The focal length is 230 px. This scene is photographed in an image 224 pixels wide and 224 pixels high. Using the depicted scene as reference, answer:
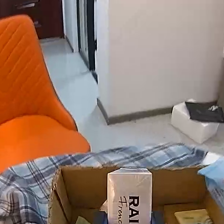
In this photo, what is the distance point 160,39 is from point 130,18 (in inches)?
10.23

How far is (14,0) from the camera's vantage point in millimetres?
3161

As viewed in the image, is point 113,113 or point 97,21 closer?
point 97,21

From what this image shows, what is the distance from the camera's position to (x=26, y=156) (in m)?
0.755

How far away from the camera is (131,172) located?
0.114 meters

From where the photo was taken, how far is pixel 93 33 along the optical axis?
238.7 cm

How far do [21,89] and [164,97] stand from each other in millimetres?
1098

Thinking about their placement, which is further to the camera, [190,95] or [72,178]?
[190,95]

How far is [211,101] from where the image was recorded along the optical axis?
1858 millimetres

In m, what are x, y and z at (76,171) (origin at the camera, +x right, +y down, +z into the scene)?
(-0.040, 0.066, 0.245)

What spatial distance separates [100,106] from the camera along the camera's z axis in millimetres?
1829

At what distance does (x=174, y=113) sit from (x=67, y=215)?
1418 millimetres

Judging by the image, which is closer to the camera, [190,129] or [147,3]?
[147,3]

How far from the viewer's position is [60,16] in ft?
11.724

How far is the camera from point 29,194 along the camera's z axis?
0.280 metres

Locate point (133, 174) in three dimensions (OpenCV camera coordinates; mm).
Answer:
(11, 32, 113)

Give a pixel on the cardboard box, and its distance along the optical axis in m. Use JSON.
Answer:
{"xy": [58, 208], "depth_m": 0.229}

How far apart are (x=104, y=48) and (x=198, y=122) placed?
0.782m
